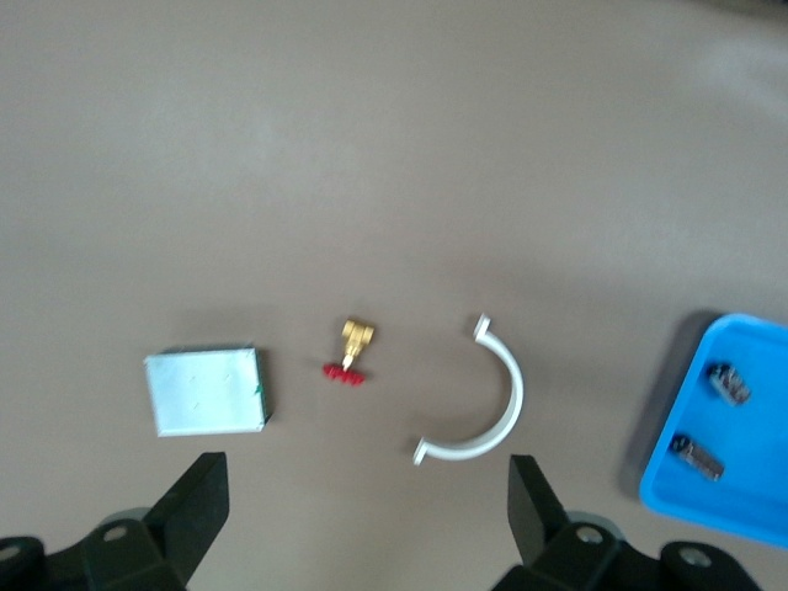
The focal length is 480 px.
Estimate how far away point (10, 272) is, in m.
0.575
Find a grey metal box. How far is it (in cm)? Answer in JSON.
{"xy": [205, 390], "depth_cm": 56.1}
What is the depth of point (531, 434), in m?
0.605
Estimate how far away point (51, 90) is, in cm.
53.5
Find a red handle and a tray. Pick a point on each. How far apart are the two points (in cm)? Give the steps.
Red handle: pixel (344, 374), depth ≈ 55.2 cm
Tray: pixel (690, 493), depth ≈ 61.2 cm
Difference across the image ≈ 47.0 cm
Depth difference = 61.2 − 55.2 = 6.0 cm
Straight-line distance = √(difference across the image² + depth difference²) = √(47.0² + 6.0²) = 47.4 cm
